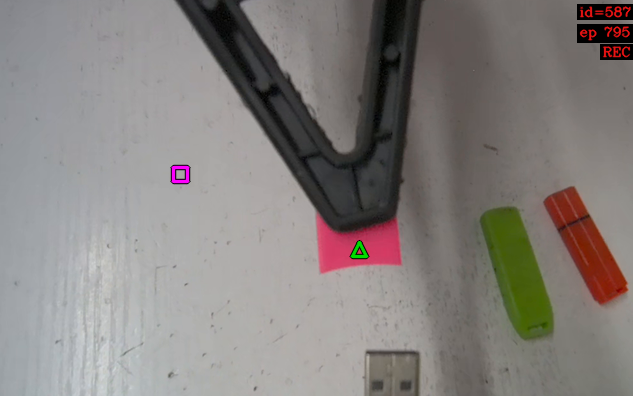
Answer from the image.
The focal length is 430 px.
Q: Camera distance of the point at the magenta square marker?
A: Depth: 0.208 metres.
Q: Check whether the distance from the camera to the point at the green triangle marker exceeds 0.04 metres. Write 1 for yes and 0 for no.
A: 1
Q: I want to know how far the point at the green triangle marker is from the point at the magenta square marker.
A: roughly 0.133 metres
